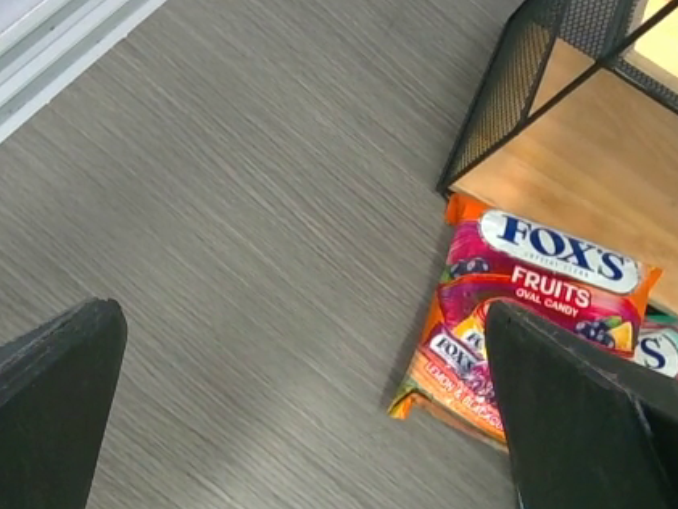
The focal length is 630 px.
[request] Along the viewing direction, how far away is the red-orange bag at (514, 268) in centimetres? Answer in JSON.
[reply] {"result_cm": 36.2}
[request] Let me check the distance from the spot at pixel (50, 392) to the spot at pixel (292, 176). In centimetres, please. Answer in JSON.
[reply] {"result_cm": 28.1}
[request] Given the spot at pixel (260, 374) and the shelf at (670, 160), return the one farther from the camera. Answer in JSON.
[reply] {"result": "shelf at (670, 160)"}
